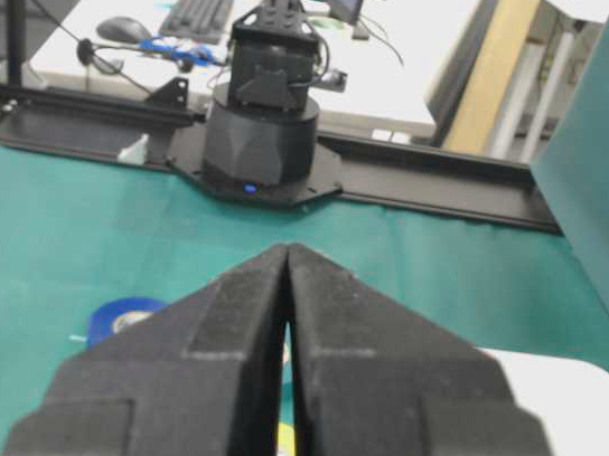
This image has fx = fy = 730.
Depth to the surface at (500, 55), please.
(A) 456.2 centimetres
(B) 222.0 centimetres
(B)
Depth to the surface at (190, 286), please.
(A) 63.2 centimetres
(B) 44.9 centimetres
(A)
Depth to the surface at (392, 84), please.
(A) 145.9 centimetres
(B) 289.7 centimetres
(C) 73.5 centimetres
(A)
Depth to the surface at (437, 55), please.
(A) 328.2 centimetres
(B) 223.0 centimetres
(B)
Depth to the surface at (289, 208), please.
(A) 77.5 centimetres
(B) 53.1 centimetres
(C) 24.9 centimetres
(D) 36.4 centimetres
(A)
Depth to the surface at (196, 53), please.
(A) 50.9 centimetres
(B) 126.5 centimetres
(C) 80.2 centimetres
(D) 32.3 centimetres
(B)
